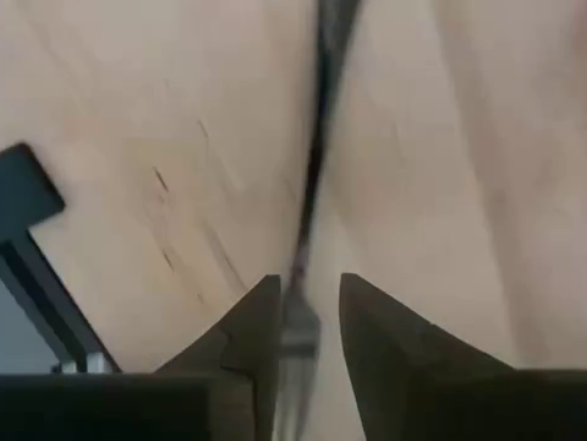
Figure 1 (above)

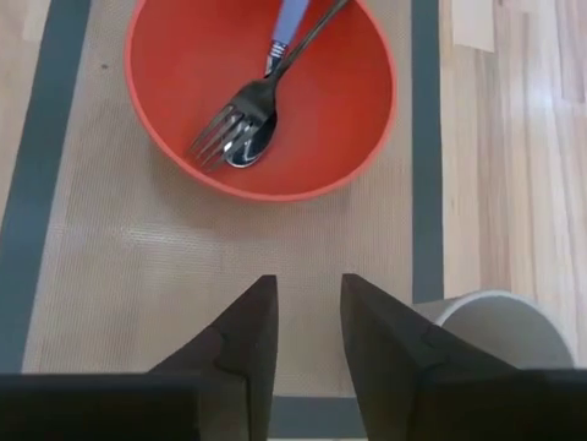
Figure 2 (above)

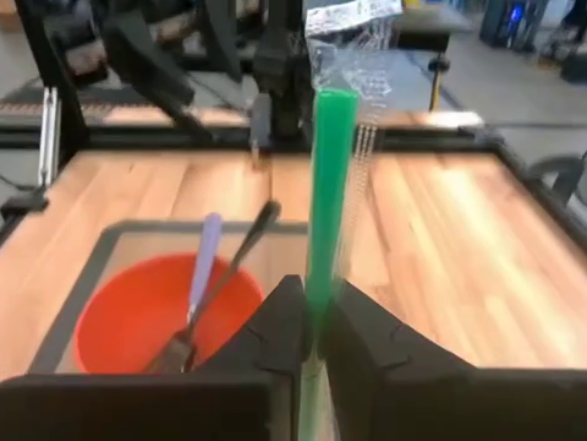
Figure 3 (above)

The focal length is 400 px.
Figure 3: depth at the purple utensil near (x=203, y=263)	0.358 m
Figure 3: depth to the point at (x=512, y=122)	2.893 m
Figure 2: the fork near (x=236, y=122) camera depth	0.247 m
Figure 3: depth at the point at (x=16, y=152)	0.665 m
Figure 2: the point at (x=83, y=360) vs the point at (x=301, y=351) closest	the point at (x=83, y=360)
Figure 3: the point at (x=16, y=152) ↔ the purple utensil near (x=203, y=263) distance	0.531 m
